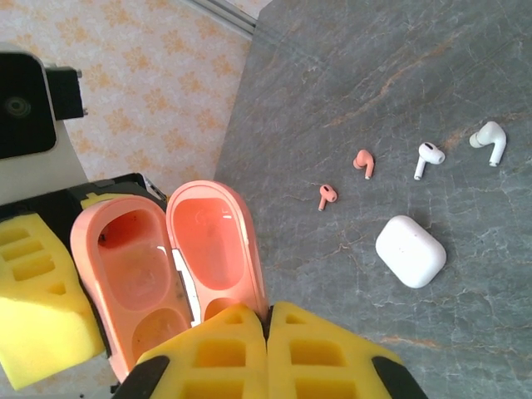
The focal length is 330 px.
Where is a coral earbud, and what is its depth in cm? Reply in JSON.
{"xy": [364, 160], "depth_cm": 34.5}
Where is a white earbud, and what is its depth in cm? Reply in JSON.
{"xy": [492, 133], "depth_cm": 23.9}
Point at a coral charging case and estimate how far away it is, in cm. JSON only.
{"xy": [125, 240], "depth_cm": 9.9}
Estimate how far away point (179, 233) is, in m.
0.088
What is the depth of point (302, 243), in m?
0.416
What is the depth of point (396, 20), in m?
0.368
